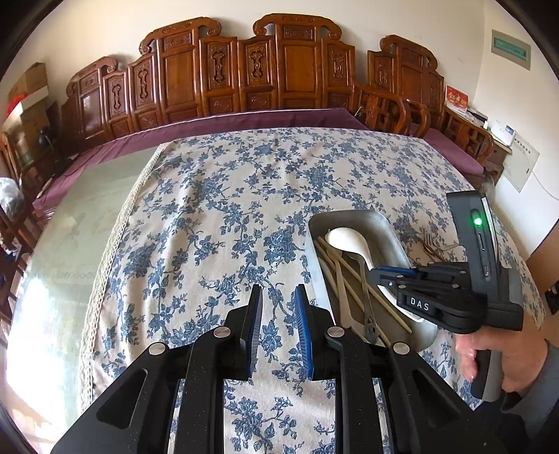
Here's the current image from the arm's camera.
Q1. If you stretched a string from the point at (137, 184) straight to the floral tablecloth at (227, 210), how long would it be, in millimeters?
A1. Best guess: 273 millimeters.

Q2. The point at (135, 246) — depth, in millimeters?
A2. The point at (135, 246) sits about 316 millimeters away.

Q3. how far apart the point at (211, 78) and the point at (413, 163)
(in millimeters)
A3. Just about 1133 millimeters.

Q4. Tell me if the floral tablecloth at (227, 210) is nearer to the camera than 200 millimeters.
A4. no

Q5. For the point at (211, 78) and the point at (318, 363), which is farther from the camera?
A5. The point at (211, 78) is the more distant one.

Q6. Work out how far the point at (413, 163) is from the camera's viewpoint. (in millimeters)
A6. 517 millimeters or so.

